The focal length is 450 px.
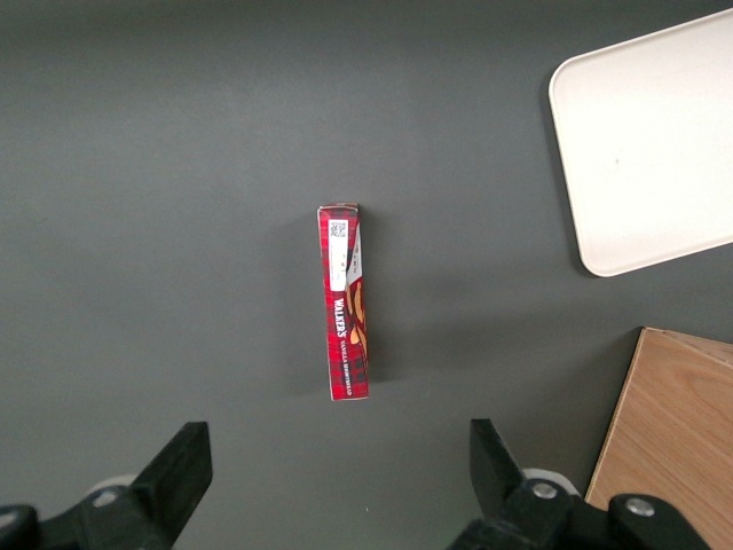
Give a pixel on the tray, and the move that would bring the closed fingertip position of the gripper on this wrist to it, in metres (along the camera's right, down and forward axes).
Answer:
[646,149], offset (0.348, -0.212, 0.372)

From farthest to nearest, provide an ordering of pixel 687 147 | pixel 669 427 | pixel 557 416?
pixel 557 416
pixel 687 147
pixel 669 427

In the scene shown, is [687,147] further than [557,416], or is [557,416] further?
[557,416]

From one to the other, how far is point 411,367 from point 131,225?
399 mm

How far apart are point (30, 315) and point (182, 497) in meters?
0.59

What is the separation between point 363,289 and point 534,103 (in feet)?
1.00

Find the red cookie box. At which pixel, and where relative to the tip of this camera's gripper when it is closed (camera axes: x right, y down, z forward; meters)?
(345, 300), offset (-0.013, -0.032, 0.298)

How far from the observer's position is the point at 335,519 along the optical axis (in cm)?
63.1

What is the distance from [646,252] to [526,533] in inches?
22.78

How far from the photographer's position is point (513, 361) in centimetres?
58.9

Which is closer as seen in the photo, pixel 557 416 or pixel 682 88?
pixel 682 88

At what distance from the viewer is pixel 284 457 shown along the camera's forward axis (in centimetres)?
61.2

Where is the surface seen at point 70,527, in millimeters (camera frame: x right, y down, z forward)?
(-67, 55, 99)

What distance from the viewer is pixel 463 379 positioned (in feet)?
1.95

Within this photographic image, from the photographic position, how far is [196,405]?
596 millimetres

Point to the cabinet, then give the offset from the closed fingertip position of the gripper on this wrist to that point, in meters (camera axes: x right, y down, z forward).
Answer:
(670, 435), offset (0.349, 0.121, 0.331)

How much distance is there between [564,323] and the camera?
0.58 meters

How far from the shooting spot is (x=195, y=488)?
13.5 centimetres

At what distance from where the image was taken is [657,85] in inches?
20.51

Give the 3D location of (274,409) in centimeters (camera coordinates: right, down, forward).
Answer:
(-12.9, 17.4, 59.9)
